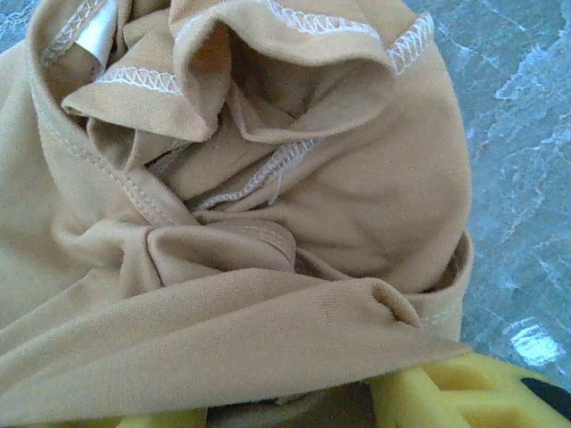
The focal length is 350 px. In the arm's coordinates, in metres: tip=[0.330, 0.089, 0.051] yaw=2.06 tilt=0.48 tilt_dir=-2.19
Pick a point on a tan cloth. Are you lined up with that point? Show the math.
Tan cloth: pixel (235, 207)
Going straight down, the gripper lands at: (290, 342)
Gap right in the picture ≈ -0.023 m
Gap up in the picture ≈ 0.036 m
Picture right, in the arm's axes = (cos(yaw), sin(yaw)) = (cos(2.06), sin(2.06)) = (-0.470, 0.883)
Picture up, in the arm's axes = (-sin(yaw), cos(yaw)) = (-0.883, -0.470)
Move = gap right × picture right + gap up × picture up = -0.023 × (-0.470, 0.883) + 0.036 × (-0.883, -0.470) = (-0.021, -0.037) m
New position = tip + move = (0.330, 0.089) + (-0.021, -0.037) = (0.309, 0.052) m
Distance to move = √((-0.021)² + (-0.037)²) = 0.043 m
Lined up (within 0.02 m)? 0.043 ≥ 0.02, so no
